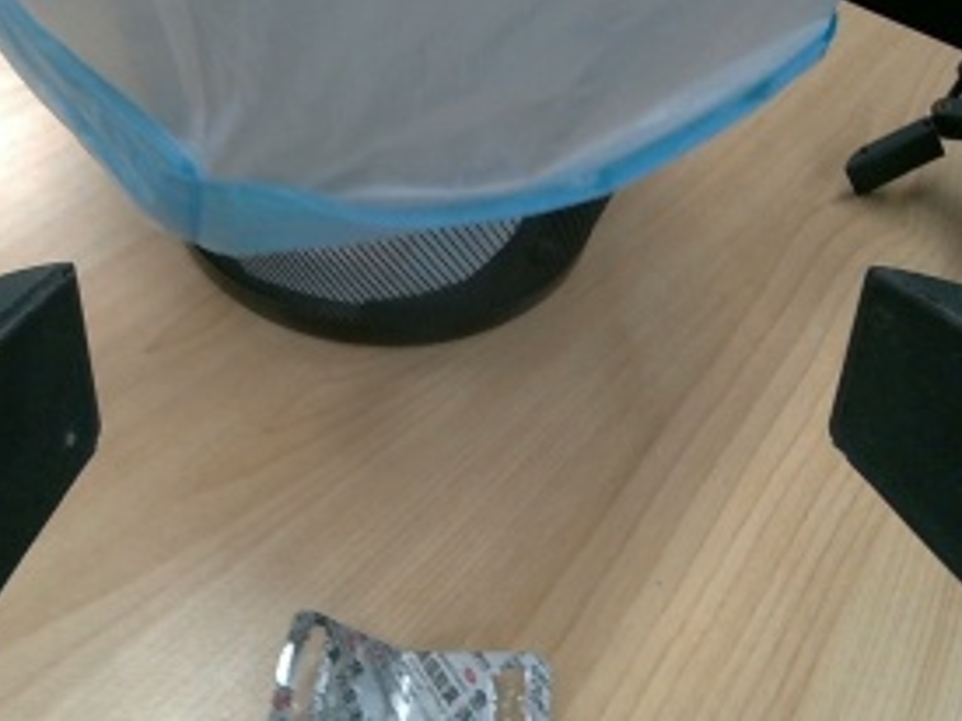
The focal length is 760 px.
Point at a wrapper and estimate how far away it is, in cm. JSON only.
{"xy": [411, 687], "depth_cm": 20.7}
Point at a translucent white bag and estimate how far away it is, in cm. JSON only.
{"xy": [428, 40], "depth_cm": 14.4}
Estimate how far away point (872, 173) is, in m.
0.359
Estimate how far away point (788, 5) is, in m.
0.201
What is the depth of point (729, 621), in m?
0.235
